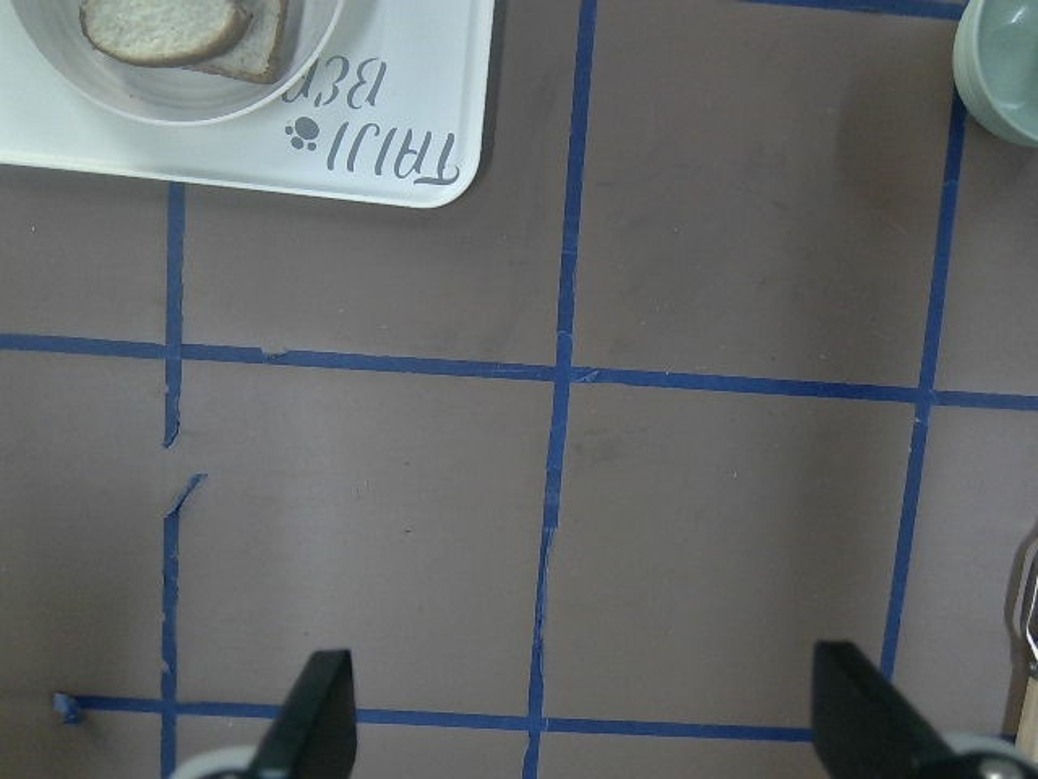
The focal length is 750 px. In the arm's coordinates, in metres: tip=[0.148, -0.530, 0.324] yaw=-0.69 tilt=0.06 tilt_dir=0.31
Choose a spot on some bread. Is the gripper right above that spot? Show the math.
Bread: at (156, 33)
Where the gripper would land: (526, 448)
Offset right in the picture ~ -0.201 m
Offset up in the picture ~ 0.242 m
Picture right, in the arm's axes = (cos(yaw), sin(yaw)) = (cos(-0.69), sin(-0.69)) = (0.771, -0.637)
Picture up, in the arm's axes = (-sin(yaw), cos(yaw)) = (0.637, 0.771)
Move = offset right * picture right + offset up * picture up = -0.201 * (0.771, -0.637) + 0.242 * (0.637, 0.771) = (-0.001, 0.315) m
Target = tip + move = (0.148, -0.530) + (-0.001, 0.315) = (0.147, -0.215) m
Length of the move = sqrt((-0.001)**2 + 0.315**2) = 0.315 m
Lined up (within 0.02 m)? 0.315 >= 0.02, so no
